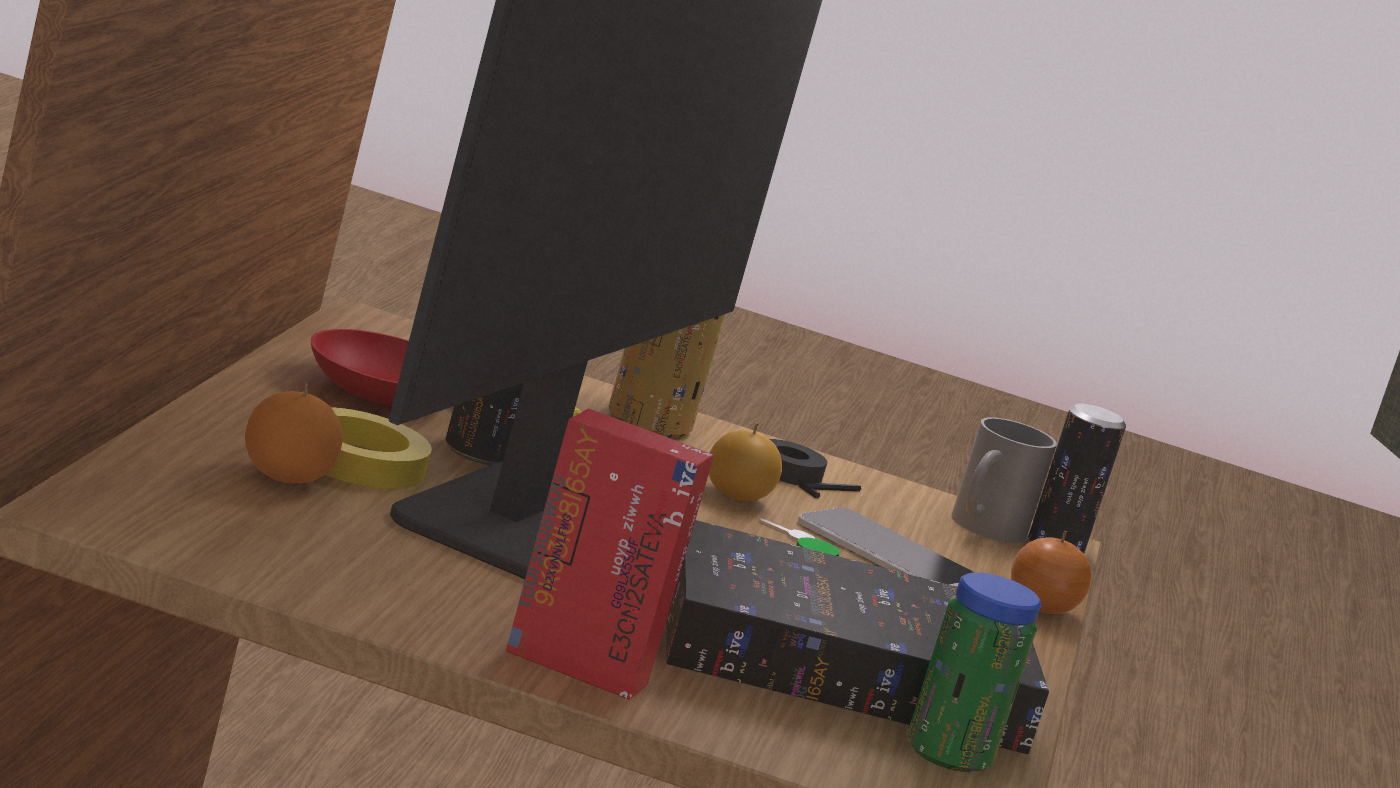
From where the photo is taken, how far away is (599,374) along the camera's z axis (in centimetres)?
619.4

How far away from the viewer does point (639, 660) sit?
2041 millimetres

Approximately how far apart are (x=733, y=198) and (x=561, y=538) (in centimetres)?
51.4

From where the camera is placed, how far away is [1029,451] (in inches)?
103.09

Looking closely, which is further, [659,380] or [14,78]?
[14,78]

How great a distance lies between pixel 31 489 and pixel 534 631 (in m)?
0.385

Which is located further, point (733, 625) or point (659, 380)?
point (659, 380)

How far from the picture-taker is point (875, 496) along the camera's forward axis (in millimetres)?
2668

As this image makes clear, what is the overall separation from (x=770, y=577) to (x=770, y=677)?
0.103 metres

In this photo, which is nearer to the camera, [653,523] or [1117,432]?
[653,523]

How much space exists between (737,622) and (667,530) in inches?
5.47

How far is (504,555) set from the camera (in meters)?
2.228

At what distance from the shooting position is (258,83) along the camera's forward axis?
2415mm

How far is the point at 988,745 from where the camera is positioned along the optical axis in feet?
6.841

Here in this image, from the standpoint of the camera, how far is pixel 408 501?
2.285 metres

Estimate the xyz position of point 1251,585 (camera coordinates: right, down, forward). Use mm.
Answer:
(1135, 394, 6021)

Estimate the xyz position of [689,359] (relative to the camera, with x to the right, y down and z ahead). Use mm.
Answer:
(-9, -31, 2637)

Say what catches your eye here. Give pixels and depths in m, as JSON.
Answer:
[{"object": "can", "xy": [1078, 475], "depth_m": 2.617}, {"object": "phone", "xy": [881, 545], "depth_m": 2.509}]
